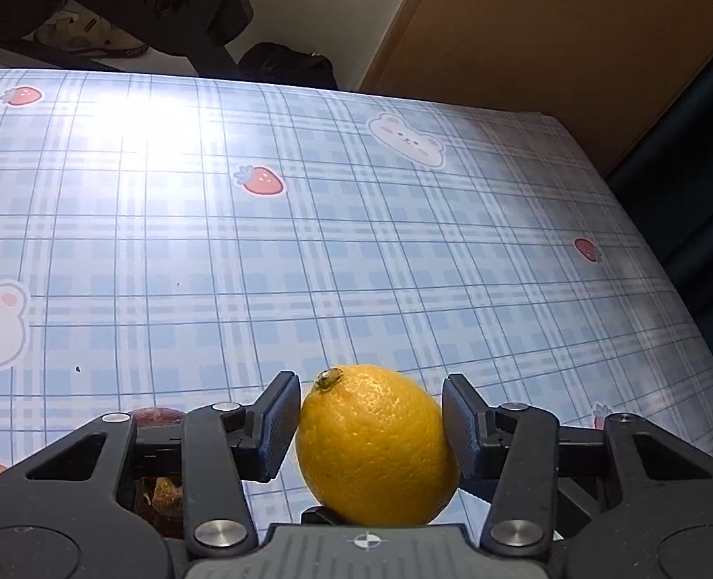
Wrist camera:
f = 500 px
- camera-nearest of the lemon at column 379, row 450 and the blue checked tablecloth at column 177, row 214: the lemon
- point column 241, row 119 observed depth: 32.1 cm
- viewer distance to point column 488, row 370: 27.8 cm
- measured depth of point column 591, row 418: 28.5 cm
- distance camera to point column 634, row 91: 46.5 cm
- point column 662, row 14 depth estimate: 38.6 cm
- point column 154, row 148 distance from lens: 27.8 cm
